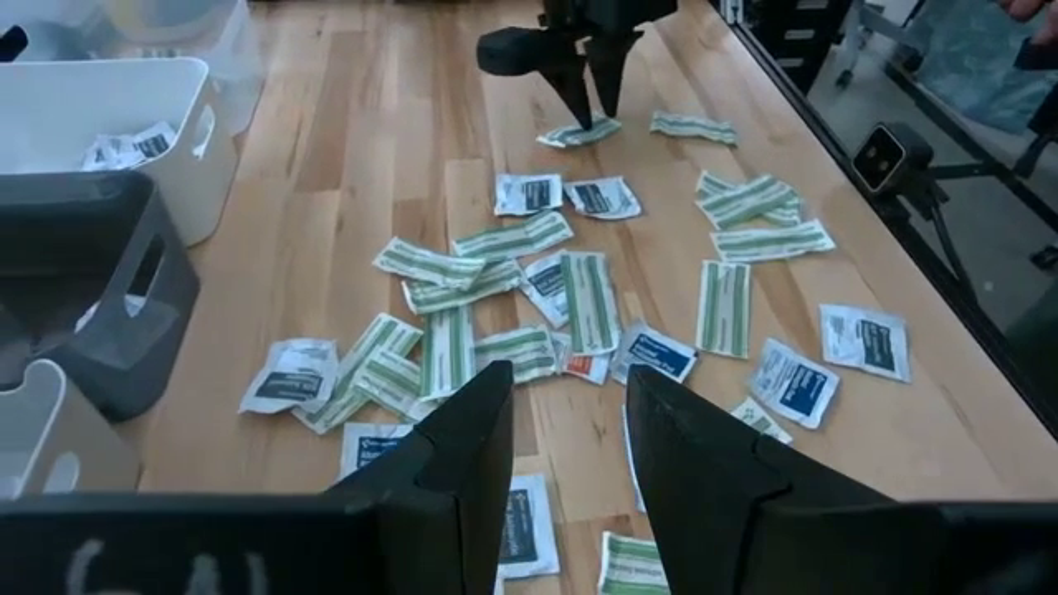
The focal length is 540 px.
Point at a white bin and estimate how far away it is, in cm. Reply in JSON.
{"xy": [71, 101], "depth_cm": 42.1}
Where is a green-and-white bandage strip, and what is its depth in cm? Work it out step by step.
Position in the image: (526, 238)
Opposite edges: (466, 255), (567, 224)
Size in the image = sqrt((567 - 466)^2 + (255 - 224)^2) = 106 px
Real size: about 8.3 cm
Depth = focal length * real size / size in the image = 540 * 8.3 / 106 = 42.3 cm
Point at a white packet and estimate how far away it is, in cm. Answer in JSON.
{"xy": [791, 382], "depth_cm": 34.1}
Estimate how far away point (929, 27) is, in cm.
229.1
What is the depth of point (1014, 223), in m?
1.80
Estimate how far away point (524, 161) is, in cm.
47.7
